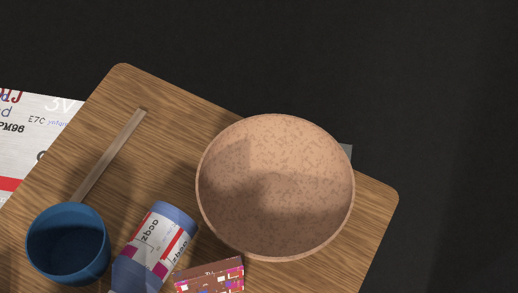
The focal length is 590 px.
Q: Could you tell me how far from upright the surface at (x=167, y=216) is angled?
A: 89°.
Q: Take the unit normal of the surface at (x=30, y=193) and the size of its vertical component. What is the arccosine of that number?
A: 0°.
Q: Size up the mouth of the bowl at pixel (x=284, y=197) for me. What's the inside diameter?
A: 16.9 cm.
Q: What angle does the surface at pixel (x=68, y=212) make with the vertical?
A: 4°.
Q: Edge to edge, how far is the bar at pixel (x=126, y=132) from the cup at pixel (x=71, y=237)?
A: 1.6 cm.
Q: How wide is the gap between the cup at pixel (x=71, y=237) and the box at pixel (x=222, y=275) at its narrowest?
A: 8.0 cm.
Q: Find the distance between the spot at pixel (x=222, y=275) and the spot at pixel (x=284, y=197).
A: 15.2 cm.
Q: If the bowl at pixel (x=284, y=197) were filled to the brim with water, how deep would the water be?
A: 5.1 cm.
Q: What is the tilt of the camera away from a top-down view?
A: 28°.
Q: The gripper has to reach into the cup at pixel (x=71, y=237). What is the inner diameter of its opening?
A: 7.7 cm.
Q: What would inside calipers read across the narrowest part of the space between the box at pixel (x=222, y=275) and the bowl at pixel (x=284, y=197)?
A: 1.3 cm.
